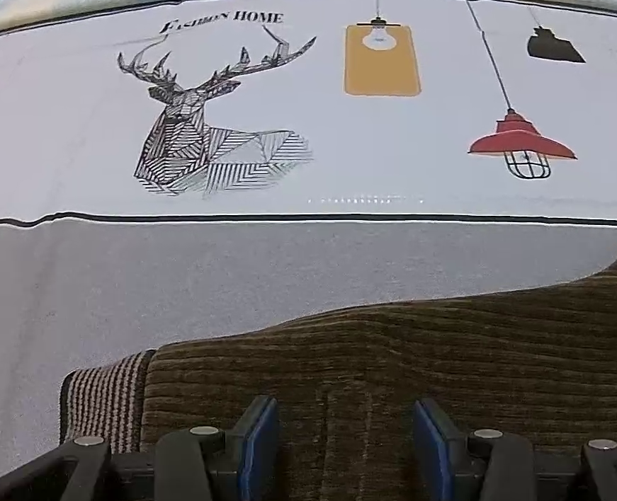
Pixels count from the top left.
Q1. Is the pale printed sheet near x=292, y=105 nearer to the point the photo was taken from than the spot at pixel x=399, y=492? Reply YES or NO.
A1. NO.

Q2. How far is the spot at pixel x=164, y=432 from the pale printed sheet near x=292, y=105 (inches)?
A2. 10.7 in.

Q3. Give me the depth of the spot at pixel x=164, y=432. (Unit: inches)
A3. 7.4 in.

